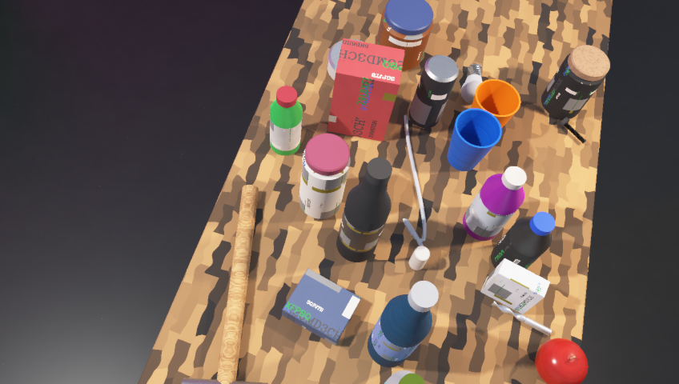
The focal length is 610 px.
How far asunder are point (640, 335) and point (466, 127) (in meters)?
0.942

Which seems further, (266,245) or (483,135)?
(483,135)

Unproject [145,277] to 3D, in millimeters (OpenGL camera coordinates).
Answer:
(-481, -211, -1513)

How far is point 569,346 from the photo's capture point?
82.3 cm

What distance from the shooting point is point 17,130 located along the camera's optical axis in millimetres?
1669

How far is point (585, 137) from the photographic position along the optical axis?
1.062 meters

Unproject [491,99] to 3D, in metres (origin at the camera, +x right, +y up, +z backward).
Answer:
(0.254, 0.155, -1.024)

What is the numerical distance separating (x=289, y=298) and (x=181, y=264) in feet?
2.503

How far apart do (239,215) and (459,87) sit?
459 mm

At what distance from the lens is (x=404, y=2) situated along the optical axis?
1.023m

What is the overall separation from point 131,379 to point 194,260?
66.3 centimetres

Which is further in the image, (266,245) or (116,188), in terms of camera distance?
(116,188)

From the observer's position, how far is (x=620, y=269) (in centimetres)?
165.2

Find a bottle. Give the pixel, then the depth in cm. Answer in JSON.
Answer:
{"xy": [403, 325], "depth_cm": 70.4}

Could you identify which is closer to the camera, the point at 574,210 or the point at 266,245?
the point at 266,245

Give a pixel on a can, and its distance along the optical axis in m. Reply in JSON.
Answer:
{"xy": [433, 90], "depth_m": 0.942}

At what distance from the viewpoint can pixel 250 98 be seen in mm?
1793

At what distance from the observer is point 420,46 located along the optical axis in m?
1.037

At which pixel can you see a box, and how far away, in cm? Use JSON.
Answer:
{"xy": [364, 89], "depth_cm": 90.2}

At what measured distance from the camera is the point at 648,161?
71.97 inches
